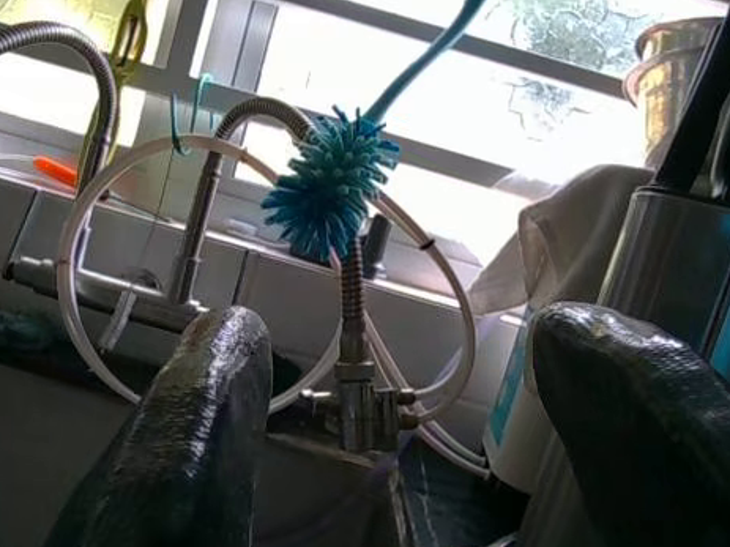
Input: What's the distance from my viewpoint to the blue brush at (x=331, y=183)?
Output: 36.8 cm
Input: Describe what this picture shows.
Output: Two dark gripper fingers reach into a sink area with flexible metal taps, looped pale tubing and a blue bristled brush in front of a bright window.
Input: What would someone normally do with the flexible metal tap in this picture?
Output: It is used to run and direct water over a sink.
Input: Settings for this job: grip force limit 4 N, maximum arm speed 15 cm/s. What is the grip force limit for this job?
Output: 4 N
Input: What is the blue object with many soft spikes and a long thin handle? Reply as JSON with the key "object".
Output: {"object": "brush"}
